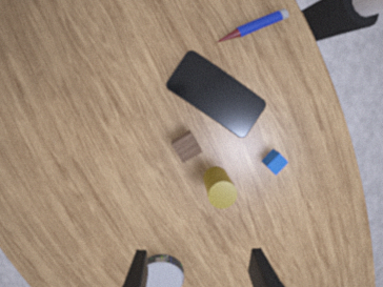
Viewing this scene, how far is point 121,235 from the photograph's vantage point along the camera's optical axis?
1.542ft

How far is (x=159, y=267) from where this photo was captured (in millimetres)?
448

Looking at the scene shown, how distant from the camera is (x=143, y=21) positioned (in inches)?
15.73

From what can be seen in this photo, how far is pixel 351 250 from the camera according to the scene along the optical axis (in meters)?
0.51

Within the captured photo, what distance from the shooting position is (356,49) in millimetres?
1334

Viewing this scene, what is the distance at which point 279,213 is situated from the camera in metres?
0.48

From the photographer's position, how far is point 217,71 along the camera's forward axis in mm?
414

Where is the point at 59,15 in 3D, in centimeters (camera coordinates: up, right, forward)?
(22.2, -22.1, 38.7)

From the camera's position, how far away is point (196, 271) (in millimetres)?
494

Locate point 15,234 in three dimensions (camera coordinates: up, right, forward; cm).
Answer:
(-18.9, -37.2, 46.0)

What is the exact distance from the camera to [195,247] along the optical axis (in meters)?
0.48

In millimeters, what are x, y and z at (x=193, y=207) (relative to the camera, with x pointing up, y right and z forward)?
(-113, 5, 466)
